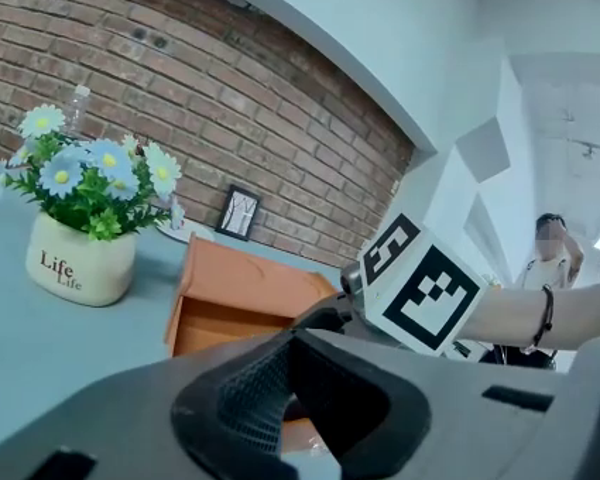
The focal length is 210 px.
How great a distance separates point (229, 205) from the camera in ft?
2.019

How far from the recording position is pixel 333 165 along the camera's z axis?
2.500 ft

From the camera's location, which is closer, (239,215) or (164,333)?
(164,333)

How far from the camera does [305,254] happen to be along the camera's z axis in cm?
84.0

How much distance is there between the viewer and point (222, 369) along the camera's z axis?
2.62 inches

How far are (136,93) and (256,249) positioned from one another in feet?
1.889

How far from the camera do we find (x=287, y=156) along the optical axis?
2.197 feet

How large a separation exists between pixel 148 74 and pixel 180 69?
0.087 meters

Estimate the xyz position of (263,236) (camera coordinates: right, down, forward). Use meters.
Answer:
(-0.127, -0.012, 0.729)

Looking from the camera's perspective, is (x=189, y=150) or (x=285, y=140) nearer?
(x=189, y=150)

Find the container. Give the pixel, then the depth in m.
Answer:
[236, 305], 0.202 m

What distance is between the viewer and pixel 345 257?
0.946m

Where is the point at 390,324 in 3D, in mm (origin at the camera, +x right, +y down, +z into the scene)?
(54, 51, 119)

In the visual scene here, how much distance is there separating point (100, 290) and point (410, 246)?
27.3 centimetres

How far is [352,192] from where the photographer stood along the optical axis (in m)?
0.842

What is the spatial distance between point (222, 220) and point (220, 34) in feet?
1.858

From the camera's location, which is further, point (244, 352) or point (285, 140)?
point (285, 140)

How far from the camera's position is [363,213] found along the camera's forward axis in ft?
2.987
